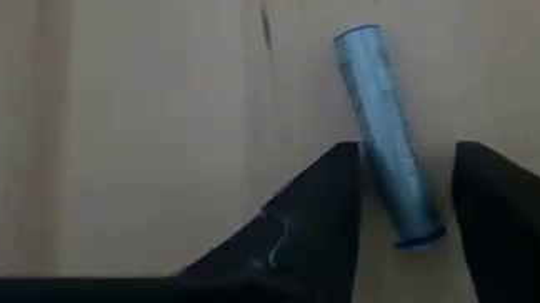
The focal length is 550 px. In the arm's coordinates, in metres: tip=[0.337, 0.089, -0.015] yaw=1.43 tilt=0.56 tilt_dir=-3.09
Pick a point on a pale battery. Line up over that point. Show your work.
Pale battery: at (385, 132)
Where the gripper would land: (402, 165)
Offset right in the image ≈ -0.003 m
Offset up in the image ≈ 0.007 m
Image right, in the arm's axes = (cos(yaw), sin(yaw)) = (cos(1.43), sin(1.43)) = (0.140, 0.990)
Image up, in the arm's axes = (-sin(yaw), cos(yaw)) = (-0.990, 0.140)
Move = offset right × image right + offset up × image up = -0.003 × (0.140, 0.990) + 0.007 × (-0.990, 0.140) = (-0.007, -0.002) m
Goal = tip + move = (0.337, 0.089) + (-0.007, -0.002) = (0.330, 0.087) m
Length of the move = √((-0.007)² + (-0.002)²) = 0.007 m
Lined up before the move (within 0.02 m)? 0.007 < 0.02, so yes
